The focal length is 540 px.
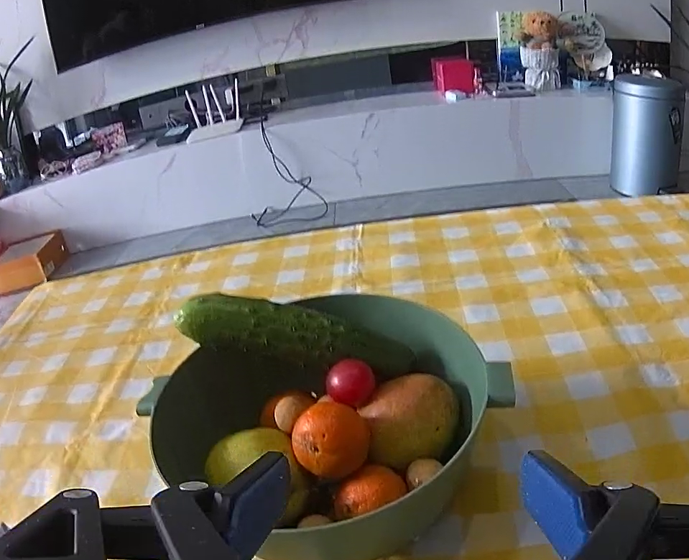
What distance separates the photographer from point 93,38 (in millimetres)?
1685

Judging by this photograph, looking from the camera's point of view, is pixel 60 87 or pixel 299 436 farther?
pixel 60 87

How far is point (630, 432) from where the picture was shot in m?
0.315

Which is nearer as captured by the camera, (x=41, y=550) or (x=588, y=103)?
(x=41, y=550)

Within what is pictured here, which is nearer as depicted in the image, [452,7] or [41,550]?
[41,550]

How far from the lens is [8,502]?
1.143ft

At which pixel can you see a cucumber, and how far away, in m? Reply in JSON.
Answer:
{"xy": [274, 332], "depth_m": 0.327}

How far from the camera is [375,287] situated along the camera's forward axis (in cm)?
53.2

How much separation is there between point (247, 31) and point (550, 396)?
180.9 centimetres

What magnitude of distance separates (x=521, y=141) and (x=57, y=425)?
66.03 inches

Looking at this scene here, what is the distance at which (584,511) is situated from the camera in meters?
0.093

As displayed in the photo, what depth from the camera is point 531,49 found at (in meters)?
1.696

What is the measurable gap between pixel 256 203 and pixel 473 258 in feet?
4.552

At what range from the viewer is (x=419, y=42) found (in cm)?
181.1

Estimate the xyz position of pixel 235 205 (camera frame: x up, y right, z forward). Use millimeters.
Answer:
(264, -384, 1848)

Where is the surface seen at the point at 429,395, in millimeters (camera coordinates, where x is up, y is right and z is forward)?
(-65, 48, 299)

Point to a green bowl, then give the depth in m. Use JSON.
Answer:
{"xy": [409, 522], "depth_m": 0.235}

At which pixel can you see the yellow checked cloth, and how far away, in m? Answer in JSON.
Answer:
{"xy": [654, 300], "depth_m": 0.438}

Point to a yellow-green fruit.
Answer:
[241, 454]

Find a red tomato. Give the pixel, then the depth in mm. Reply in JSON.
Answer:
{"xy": [350, 382], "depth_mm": 308}

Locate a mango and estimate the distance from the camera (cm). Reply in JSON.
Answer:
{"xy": [414, 418], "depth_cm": 28.9}

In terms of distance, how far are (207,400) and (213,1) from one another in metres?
1.718

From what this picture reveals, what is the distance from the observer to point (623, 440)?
1.017 feet
